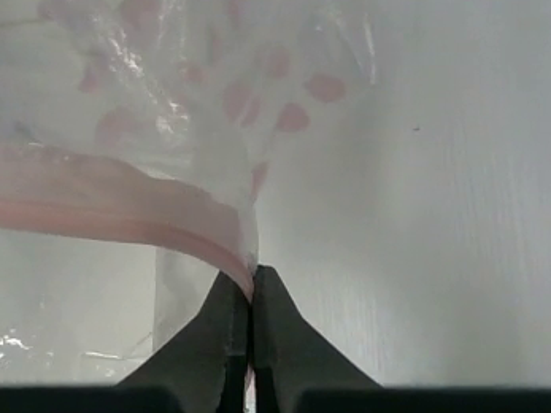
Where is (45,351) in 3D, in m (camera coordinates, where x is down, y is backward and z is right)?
(0.111, -0.469, -0.176)

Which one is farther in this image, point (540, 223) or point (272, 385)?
point (540, 223)

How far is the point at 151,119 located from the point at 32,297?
162 mm

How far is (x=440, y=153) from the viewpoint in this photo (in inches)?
16.99

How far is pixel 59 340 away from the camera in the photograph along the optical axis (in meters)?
0.470

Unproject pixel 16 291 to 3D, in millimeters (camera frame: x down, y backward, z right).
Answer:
(64, -459, -194)

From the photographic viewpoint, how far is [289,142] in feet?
1.441

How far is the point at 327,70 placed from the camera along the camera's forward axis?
432 millimetres

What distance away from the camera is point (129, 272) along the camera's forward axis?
0.463 meters

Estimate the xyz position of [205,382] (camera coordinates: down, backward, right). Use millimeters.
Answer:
(22, -80, -9)

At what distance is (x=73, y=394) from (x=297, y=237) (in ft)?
1.359

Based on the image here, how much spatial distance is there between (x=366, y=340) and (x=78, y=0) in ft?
1.045

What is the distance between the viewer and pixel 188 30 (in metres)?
0.441

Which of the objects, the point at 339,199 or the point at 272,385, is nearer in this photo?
the point at 272,385

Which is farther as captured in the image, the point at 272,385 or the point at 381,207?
the point at 381,207

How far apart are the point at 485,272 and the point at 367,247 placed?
83 mm

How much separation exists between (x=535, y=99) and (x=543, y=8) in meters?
0.060

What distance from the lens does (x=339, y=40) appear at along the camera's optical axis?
42.8 cm

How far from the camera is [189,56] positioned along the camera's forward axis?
1.454 ft

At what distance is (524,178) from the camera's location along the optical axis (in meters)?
0.429
